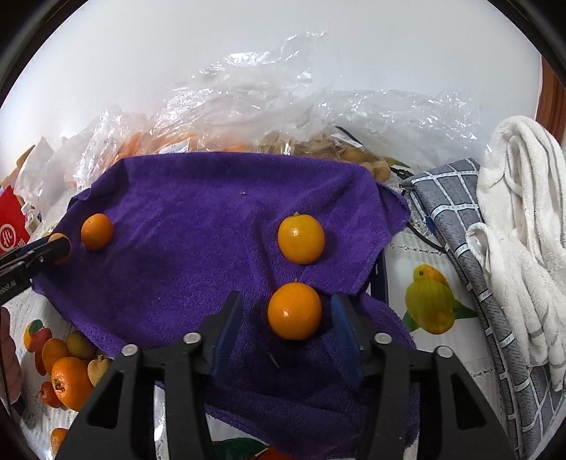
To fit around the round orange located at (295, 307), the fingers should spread twenty-nine millimetres.
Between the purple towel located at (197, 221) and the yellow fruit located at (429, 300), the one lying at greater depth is the purple towel.
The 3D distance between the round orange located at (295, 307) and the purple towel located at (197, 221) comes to one hundred twenty-nine millimetres.
